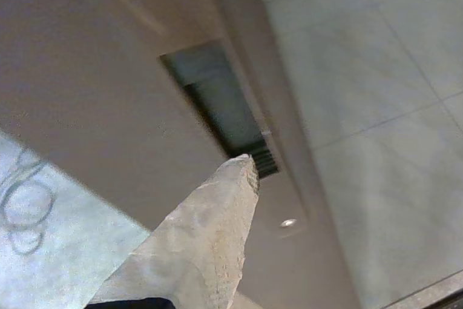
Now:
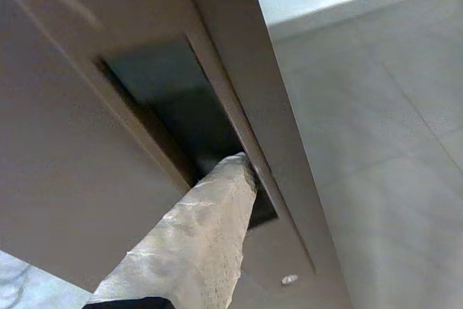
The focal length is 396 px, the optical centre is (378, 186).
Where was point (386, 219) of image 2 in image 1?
[389, 178]
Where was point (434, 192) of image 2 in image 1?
[437, 153]
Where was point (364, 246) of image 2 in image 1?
[368, 202]
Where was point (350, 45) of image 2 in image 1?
[356, 2]
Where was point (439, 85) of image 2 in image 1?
[444, 47]
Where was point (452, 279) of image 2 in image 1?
[451, 236]
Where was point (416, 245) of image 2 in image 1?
[417, 203]
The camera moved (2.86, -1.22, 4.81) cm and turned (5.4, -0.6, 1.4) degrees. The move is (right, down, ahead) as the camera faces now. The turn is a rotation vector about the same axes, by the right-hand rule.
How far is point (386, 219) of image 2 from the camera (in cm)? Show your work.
Match in image 1: (389, 178)
Lens distortion: small
With the camera's turn undone = (389, 178) rotated by (-5.4, 0.6, -1.4) degrees = (393, 215)
Parallax in x = 393 - 386 = 7 px, too small to triangulate
Depth ≈ 136.0 cm
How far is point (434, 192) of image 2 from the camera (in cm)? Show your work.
Match in image 1: (437, 153)
Lens distortion: small
With the camera's turn undone = (437, 153) rotated by (-5.4, 0.6, -1.4) degrees = (441, 189)
Parallax in x = 441 - 434 = 7 px, too small to triangulate
Depth ≈ 140.8 cm
